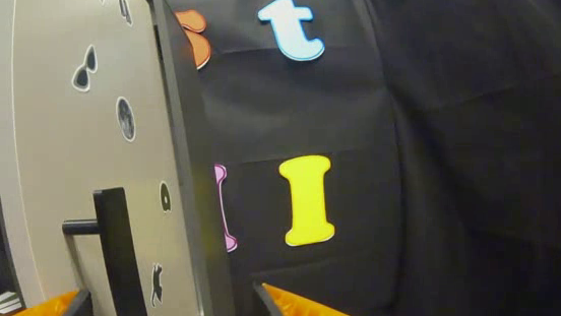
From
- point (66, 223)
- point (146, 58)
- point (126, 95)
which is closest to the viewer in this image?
point (66, 223)

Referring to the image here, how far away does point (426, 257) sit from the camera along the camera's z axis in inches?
37.70

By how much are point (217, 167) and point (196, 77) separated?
0.352 meters

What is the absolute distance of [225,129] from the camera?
0.951 metres

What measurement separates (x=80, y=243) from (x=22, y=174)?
63 mm

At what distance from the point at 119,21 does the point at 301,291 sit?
3.313 feet

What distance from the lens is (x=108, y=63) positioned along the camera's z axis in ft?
0.789

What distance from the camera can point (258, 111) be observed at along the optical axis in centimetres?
97.6

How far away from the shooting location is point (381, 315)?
1.070 m

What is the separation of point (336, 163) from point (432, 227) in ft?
1.303

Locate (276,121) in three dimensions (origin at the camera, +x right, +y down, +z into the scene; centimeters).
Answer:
(-0.8, -12.4, 98.9)

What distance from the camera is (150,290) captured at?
256mm

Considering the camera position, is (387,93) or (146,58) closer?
(146,58)

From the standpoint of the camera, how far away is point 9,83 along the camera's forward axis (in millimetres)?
109

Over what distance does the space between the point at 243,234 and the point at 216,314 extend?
48.5 centimetres

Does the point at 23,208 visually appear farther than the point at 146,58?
No

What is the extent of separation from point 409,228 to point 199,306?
82.4cm

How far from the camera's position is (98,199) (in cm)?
13.3

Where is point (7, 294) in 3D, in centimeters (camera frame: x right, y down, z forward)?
(-72.9, 47.8, 61.4)

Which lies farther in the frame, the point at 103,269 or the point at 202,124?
the point at 202,124

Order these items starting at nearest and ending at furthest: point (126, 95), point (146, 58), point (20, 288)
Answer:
point (20, 288)
point (126, 95)
point (146, 58)

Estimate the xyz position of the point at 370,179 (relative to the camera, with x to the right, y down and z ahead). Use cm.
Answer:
(30.4, 7.9, 105.8)

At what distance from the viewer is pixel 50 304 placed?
102mm
